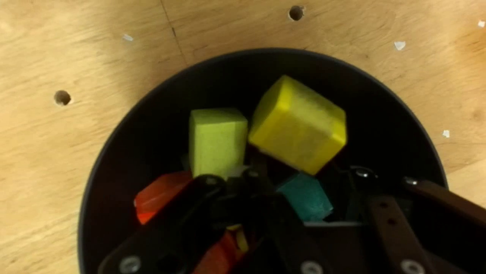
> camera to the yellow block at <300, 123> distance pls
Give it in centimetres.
Roughly 13.4 cm.
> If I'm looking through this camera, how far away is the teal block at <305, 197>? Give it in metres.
Roughly 0.160 m.
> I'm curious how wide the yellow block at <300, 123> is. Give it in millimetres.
Roughly 49 mm.
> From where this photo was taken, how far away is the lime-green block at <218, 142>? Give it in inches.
Roughly 5.7 in.
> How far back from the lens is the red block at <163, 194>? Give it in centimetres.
Roughly 15.1 cm.
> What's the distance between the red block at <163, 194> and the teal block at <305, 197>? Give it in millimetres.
Roughly 80 mm.
